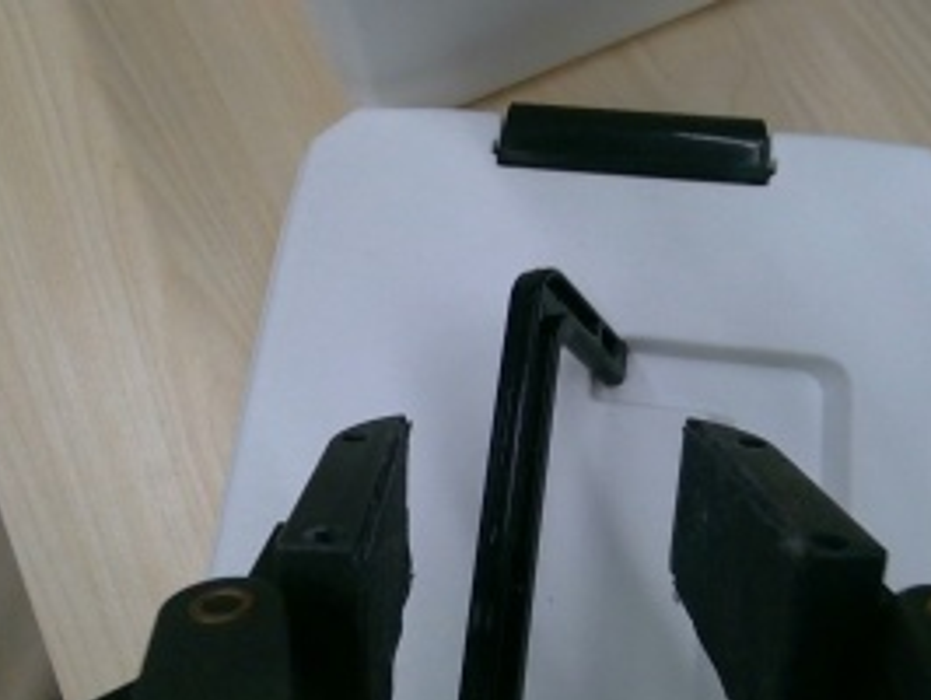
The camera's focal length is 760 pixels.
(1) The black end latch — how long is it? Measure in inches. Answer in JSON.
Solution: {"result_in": 3}
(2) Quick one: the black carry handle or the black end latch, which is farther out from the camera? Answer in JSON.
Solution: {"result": "black end latch"}
